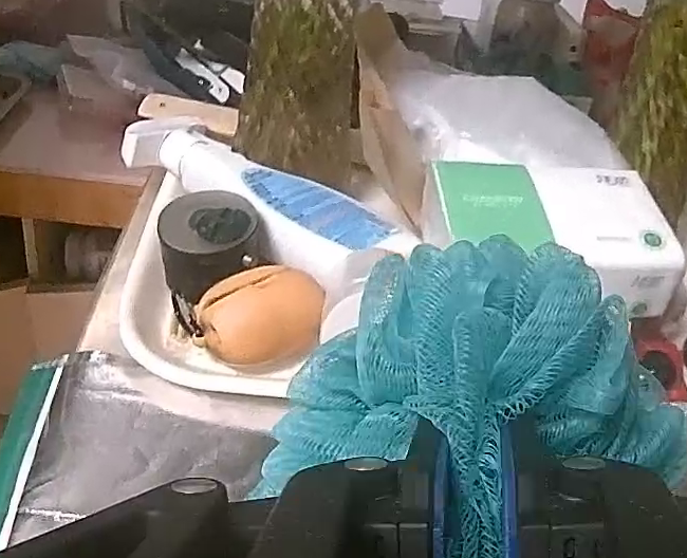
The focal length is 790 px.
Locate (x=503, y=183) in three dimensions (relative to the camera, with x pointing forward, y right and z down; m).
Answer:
(0.427, 0.088, -0.053)

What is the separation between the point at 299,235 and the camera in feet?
1.473

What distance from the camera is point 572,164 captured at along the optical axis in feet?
1.523

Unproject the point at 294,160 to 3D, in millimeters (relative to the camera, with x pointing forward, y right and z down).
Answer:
(514, -33, -78)

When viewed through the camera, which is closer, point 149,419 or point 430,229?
point 149,419

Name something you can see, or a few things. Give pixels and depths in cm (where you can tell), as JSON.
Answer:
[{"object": "teal mesh bath pouf", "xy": [486, 356]}, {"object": "tan coin pouch", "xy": [259, 314], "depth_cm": 39.2}, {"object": "foil-covered counter", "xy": [137, 441], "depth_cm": 36.6}, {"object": "white tray", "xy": [226, 378], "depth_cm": 38.9}]

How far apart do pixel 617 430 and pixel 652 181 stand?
1.374ft

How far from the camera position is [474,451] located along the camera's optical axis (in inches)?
4.94

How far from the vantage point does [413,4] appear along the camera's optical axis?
0.875m

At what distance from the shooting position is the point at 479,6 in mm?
952

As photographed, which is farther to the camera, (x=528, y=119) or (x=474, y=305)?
(x=528, y=119)

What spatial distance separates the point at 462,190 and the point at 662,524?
0.349 metres

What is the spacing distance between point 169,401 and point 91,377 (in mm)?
45

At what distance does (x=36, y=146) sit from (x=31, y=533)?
514 millimetres

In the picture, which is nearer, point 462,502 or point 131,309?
point 462,502

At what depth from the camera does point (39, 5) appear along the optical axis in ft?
2.947

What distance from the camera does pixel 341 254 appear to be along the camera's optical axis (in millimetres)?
437

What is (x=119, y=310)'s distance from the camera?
0.414m
